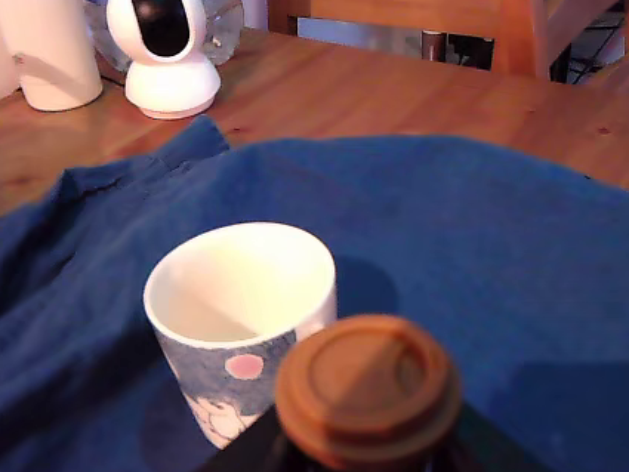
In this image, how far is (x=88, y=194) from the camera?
0.464 metres

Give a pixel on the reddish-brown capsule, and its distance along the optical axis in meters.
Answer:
(369, 398), 0.101 meters

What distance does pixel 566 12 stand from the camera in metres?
0.688

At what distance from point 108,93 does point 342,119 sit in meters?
0.232

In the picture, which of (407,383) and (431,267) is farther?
(431,267)

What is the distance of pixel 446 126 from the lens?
0.547 meters

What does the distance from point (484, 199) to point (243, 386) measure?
0.212 m

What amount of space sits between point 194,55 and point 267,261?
1.058ft

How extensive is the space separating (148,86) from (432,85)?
25.1 centimetres

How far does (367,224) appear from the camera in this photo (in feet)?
1.386

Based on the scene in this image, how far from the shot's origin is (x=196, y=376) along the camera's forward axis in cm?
27.3

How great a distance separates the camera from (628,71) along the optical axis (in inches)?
33.43

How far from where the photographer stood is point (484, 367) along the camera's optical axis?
0.324 metres

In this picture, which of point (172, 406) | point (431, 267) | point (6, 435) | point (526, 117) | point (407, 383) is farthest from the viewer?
point (526, 117)

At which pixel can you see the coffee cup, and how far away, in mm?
[241,321], 323 mm

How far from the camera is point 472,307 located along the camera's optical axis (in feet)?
1.183

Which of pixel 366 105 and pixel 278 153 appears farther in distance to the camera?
pixel 366 105

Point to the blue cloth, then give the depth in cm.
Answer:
(572,280), 36.0 cm

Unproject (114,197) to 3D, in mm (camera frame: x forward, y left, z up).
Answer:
(447, 131, 25)

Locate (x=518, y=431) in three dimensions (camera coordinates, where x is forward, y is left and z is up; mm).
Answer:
(296, -92, -88)
